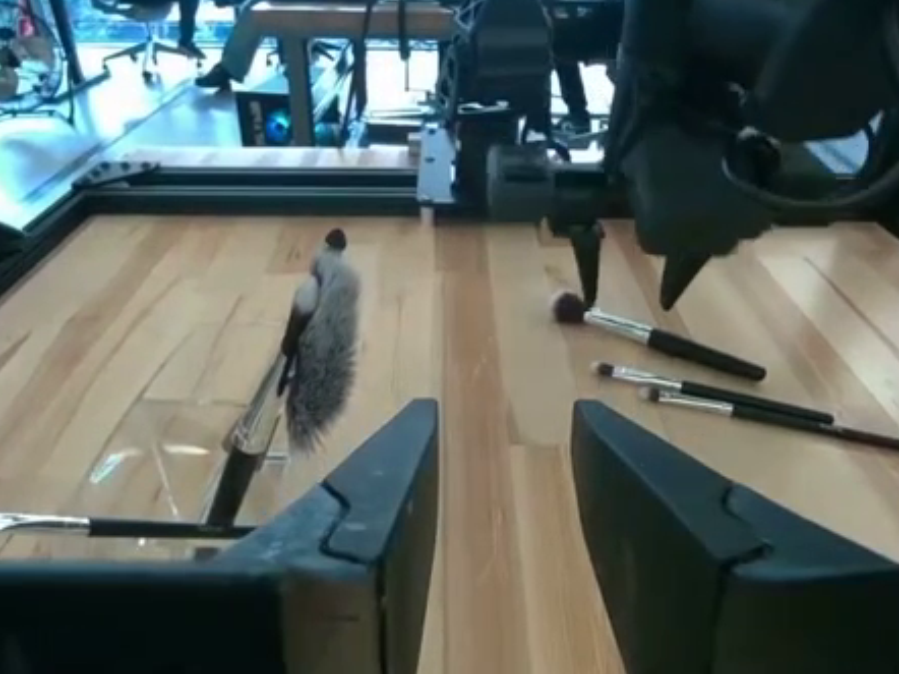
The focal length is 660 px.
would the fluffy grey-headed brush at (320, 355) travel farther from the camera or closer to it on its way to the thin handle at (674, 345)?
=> farther
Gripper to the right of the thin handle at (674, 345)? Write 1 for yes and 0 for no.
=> 0
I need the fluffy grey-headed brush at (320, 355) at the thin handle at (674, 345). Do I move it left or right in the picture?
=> right
